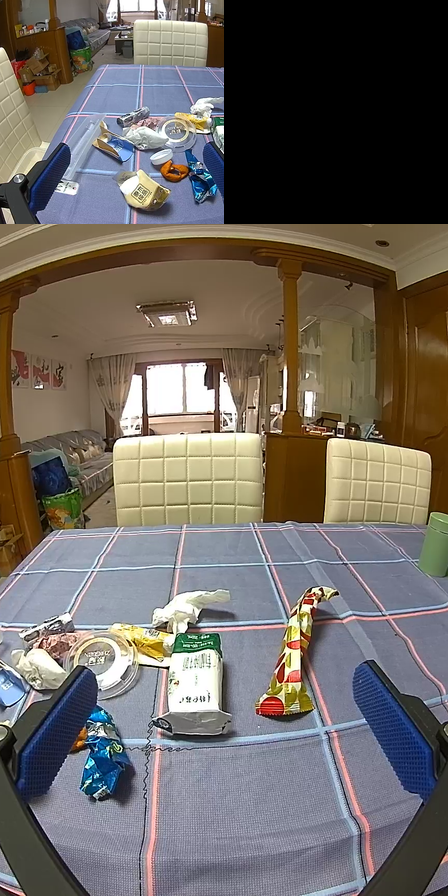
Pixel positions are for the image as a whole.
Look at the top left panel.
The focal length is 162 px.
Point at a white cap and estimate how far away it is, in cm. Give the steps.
Pixel: (161, 157)
Edge pixels: (151, 162), (172, 151)
Apparent span = sqrt((172 - 151)^2 + (162 - 151)^2) = 24 px
Physical span: about 4.0 cm
Depth = focal length * physical span / apparent span = 162 * 4.0 / 24 = 27.0 cm
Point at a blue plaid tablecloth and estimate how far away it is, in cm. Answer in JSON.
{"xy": [163, 84], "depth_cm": 53.8}
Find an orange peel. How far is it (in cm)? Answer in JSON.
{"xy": [174, 169], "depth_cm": 24.9}
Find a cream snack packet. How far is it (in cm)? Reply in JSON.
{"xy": [146, 192], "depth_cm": 19.3}
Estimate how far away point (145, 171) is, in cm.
26.1
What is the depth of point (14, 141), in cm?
50.7
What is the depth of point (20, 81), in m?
1.959
